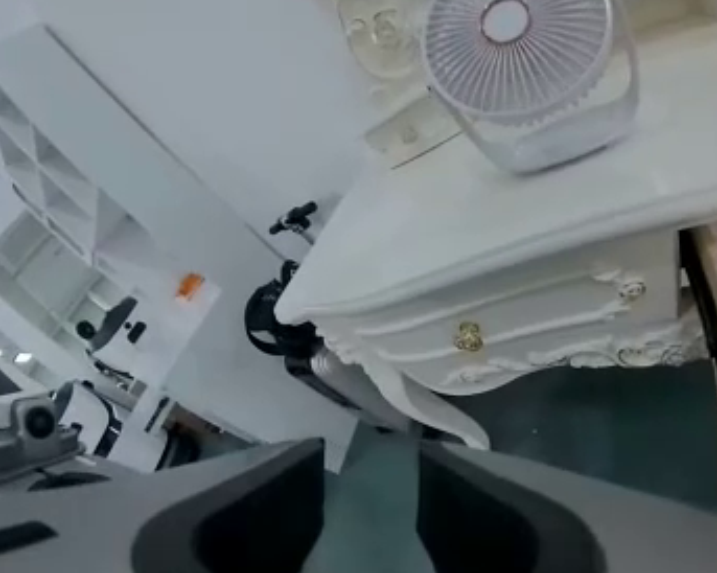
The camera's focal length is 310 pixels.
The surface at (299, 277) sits 50.8 cm from the camera.
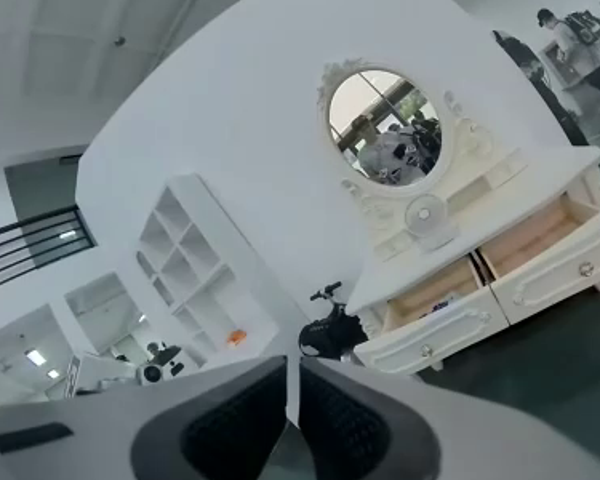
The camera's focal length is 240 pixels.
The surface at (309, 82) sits 107.4 cm from the camera.
